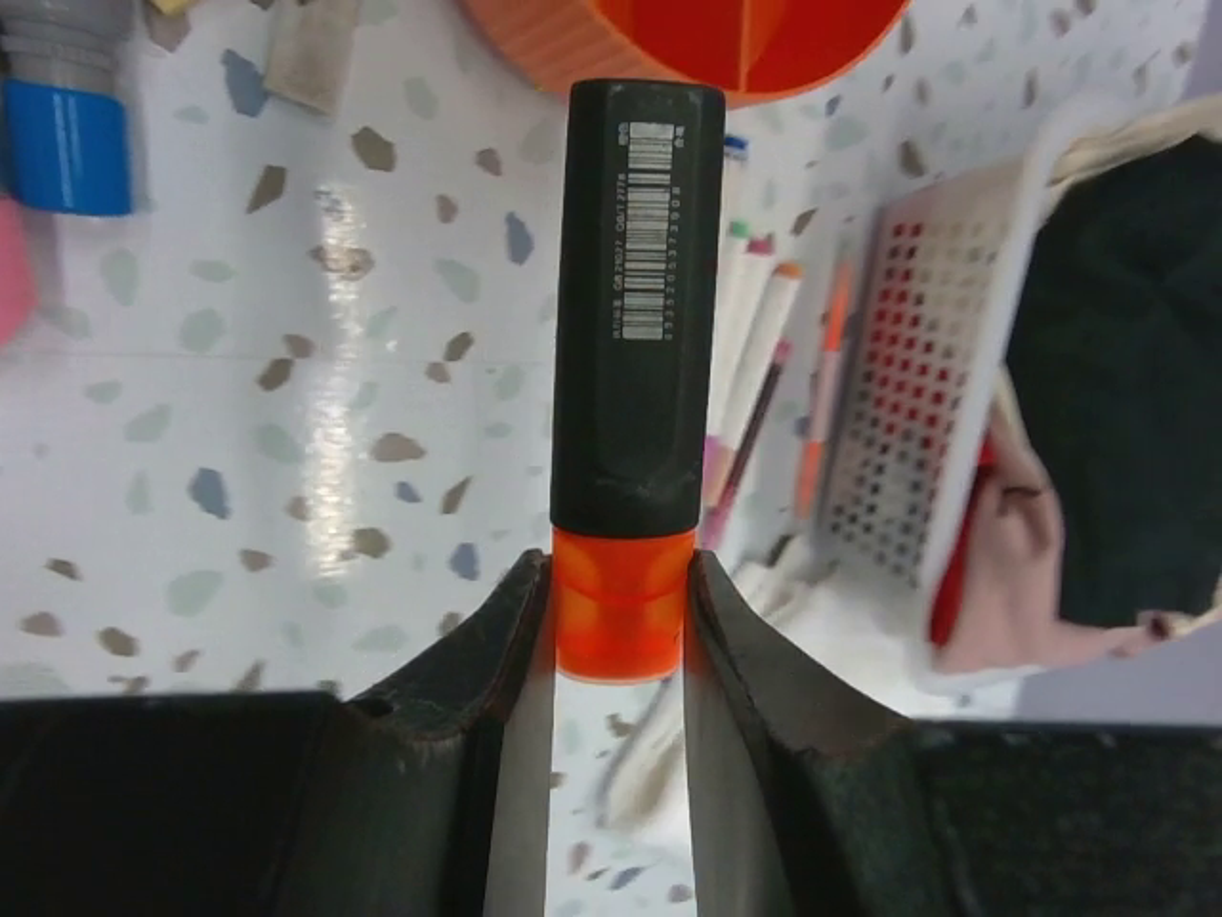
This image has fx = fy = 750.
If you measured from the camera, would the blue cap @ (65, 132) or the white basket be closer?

blue cap

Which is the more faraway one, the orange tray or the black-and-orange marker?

orange tray

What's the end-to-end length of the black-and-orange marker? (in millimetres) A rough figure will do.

99

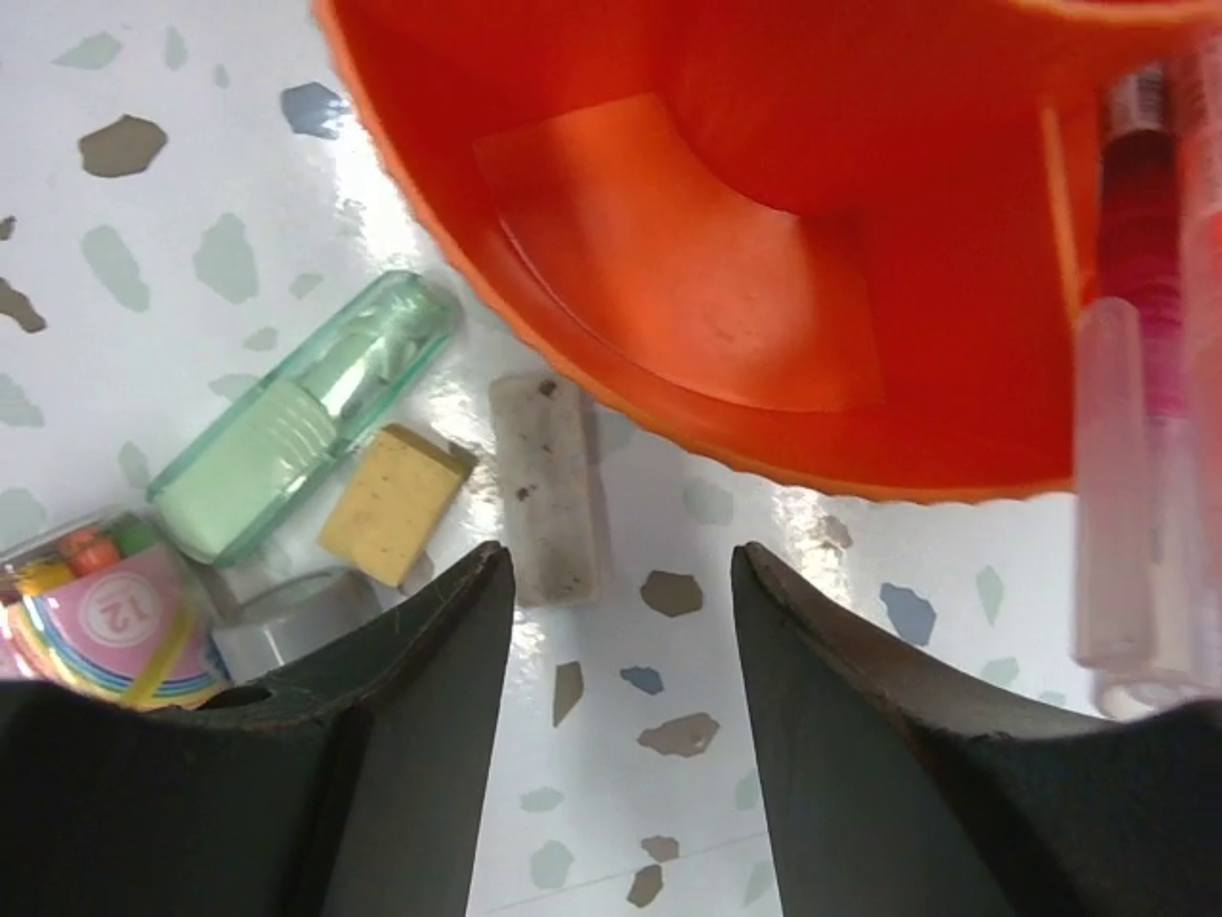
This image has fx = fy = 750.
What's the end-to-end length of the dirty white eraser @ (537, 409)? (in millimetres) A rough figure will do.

54

